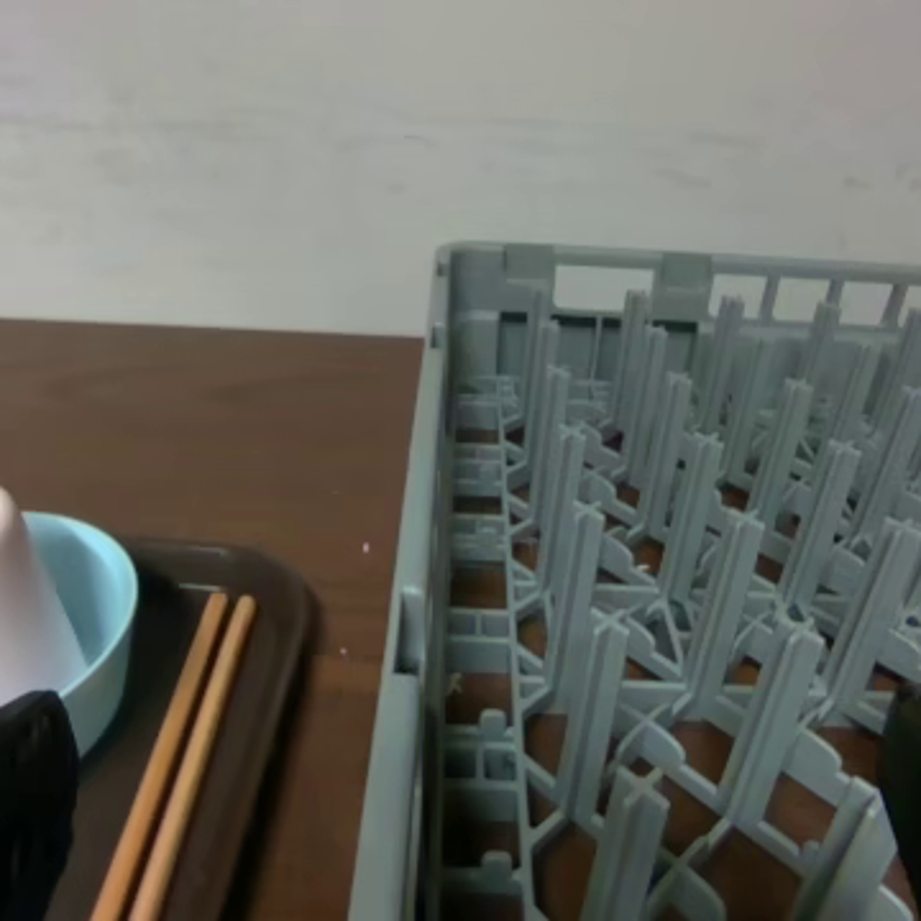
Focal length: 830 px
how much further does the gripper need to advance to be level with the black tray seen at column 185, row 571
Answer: Approximately 24.0 centimetres.
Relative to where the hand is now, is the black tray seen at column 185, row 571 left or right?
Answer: It's left for the black tray seen at column 185, row 571.
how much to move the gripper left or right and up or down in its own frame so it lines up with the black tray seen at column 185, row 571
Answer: Move the gripper 12.2 centimetres to the left and 12.7 centimetres down.
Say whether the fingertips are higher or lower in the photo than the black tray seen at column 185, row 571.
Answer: In the photo, the fingertips appear lower than the black tray seen at column 185, row 571.
